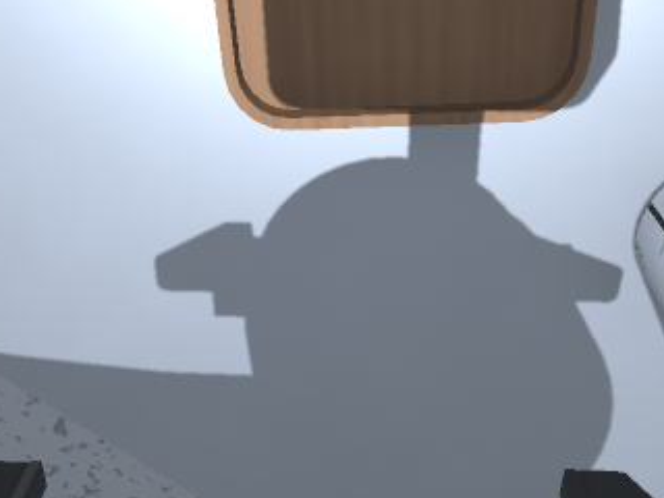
> Along the viewing direction, how far away is the tray @ (403, 3), in inches? Return JSON.
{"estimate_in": 8.5}
> From where the camera sits, does the surface at (123, 330) lie nearer than the surface at (162, 92)? Return JSON.
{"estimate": false}
> What's the distance to the surface at (426, 216) from the camera position, in inches? Return JSON.
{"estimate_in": 9.8}
> The surface at (503, 25) or the surface at (652, 303), which one's closer? Return JSON.
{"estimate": "surface at (503, 25)"}
> The surface at (15, 187) is how far from the camera, in inches? Return JSON.
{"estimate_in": 10.0}
